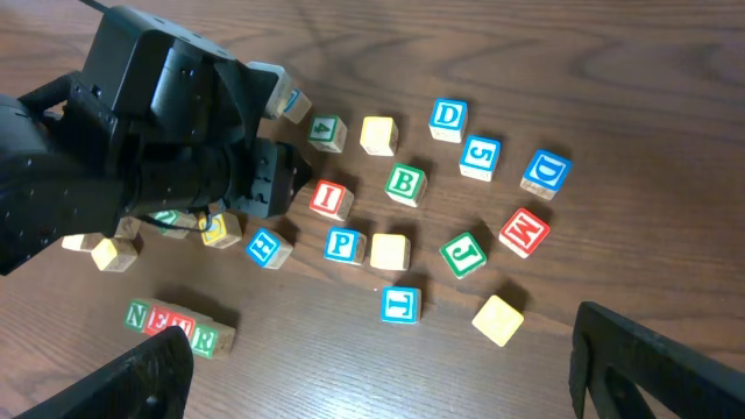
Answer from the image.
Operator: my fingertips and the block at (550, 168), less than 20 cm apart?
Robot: no
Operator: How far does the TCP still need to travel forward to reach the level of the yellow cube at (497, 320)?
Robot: Roughly 169 mm ahead of the tips.
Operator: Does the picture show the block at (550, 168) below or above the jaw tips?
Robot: The block at (550, 168) appears above the jaw tips in the picture.
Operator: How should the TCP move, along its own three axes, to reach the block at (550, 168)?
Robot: The hand-frame displacement from the fingertips to the block at (550, 168) is 153 mm to the right, 31 mm down and 235 mm forward.
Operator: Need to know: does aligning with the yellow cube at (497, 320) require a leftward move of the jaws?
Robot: no
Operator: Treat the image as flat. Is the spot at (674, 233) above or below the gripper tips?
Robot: The spot at (674, 233) appears above the gripper tips in the image.
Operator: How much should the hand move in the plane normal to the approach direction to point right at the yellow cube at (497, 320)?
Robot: It's 103 mm to the right and 139 mm down.
